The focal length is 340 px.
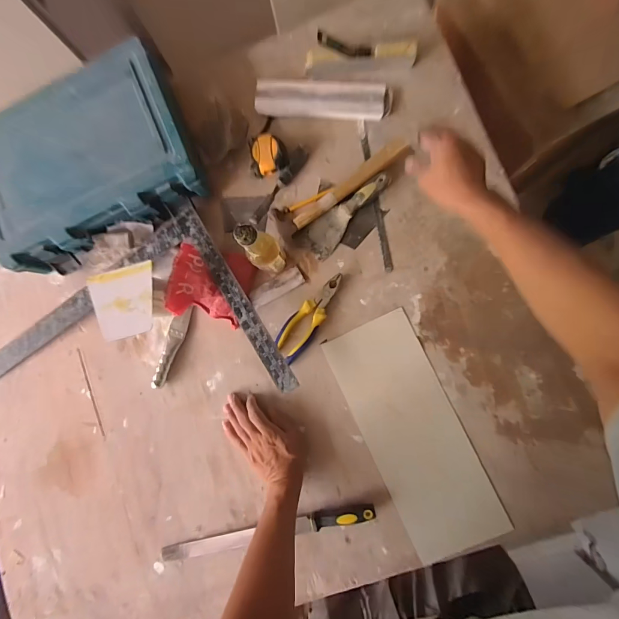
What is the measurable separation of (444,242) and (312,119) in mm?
353

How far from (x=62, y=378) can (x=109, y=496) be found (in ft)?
0.841

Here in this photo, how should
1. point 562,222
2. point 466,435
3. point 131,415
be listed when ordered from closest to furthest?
1. point 466,435
2. point 131,415
3. point 562,222

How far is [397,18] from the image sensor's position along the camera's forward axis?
664 millimetres

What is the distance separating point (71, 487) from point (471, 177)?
90.6 centimetres

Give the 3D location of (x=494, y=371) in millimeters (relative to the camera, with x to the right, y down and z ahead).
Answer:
(337, 113, 619)

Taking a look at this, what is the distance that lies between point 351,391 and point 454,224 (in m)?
0.367

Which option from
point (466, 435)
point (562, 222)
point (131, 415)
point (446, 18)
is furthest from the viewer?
point (562, 222)

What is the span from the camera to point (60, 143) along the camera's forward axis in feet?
2.093

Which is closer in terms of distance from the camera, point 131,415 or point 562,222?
point 131,415

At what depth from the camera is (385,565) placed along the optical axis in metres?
0.614

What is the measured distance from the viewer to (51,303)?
743mm

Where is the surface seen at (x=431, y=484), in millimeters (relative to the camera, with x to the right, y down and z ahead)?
(221, 318, 616)

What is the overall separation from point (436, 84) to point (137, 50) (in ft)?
1.843

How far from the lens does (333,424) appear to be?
2.108 feet

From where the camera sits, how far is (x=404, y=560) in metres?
0.616

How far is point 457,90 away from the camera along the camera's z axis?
64.6 cm

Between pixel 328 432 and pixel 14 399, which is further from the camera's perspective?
pixel 14 399

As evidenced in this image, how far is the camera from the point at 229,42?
1.657 metres

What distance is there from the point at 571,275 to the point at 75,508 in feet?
3.000

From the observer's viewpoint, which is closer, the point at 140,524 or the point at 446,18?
the point at 140,524

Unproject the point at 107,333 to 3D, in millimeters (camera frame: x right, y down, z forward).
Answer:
(-338, 41, 570)

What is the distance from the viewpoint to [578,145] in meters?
1.077
